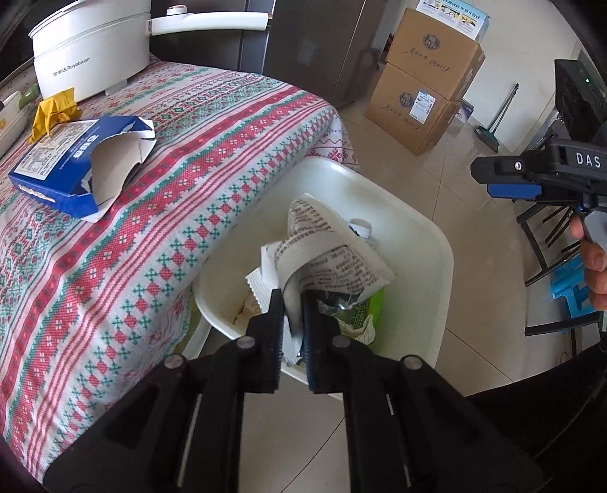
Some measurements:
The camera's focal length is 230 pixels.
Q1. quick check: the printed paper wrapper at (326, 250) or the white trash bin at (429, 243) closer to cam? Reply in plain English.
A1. Comparing the printed paper wrapper at (326, 250) with the white trash bin at (429, 243), the nearer to the camera is the printed paper wrapper.

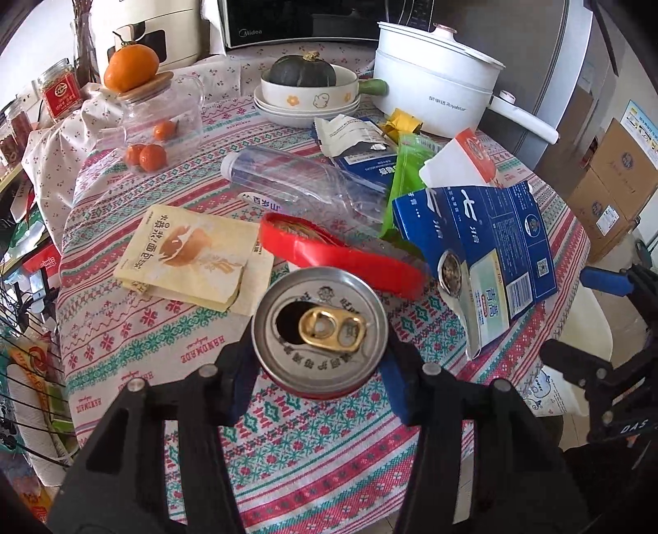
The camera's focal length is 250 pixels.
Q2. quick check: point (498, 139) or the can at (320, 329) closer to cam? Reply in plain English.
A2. Comparing point (498, 139) with the can at (320, 329), the nearer to the camera is the can at (320, 329).

